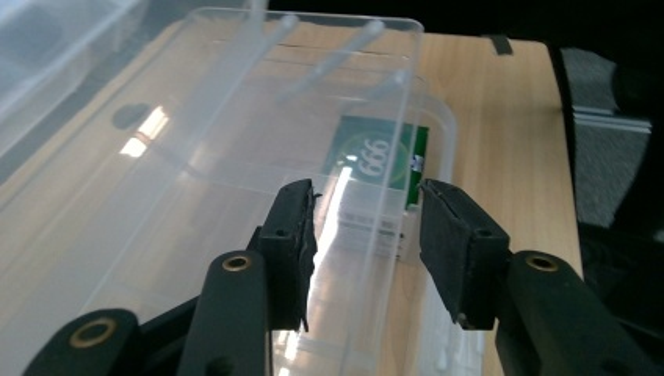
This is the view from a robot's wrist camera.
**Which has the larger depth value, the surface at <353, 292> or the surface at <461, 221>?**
The surface at <353, 292>

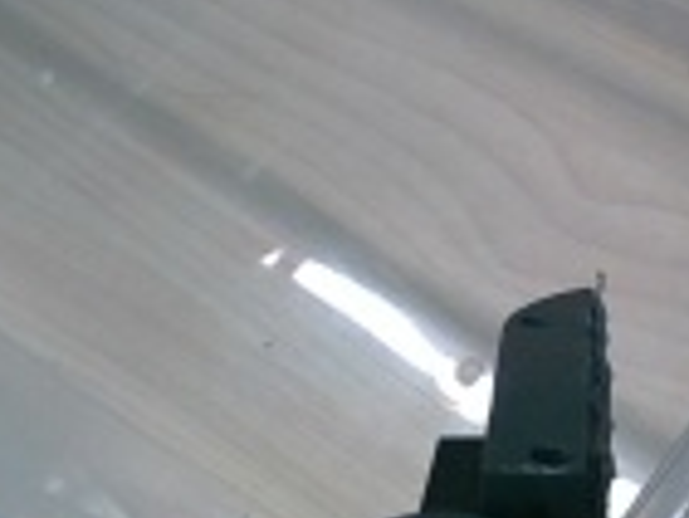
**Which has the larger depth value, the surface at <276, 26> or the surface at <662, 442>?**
The surface at <276, 26>

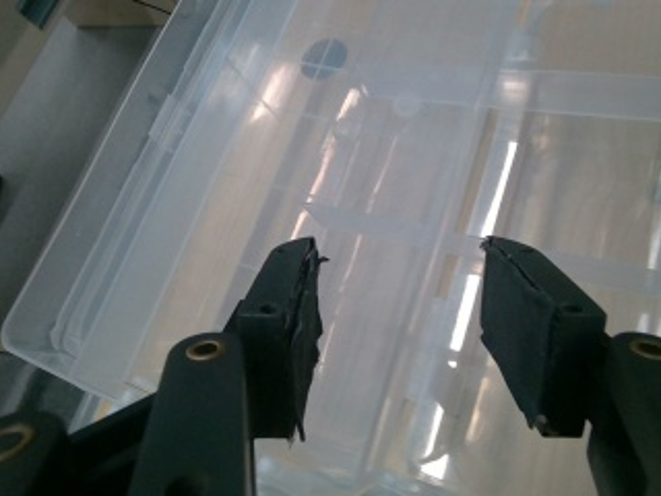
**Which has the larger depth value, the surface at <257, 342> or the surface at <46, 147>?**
The surface at <46, 147>

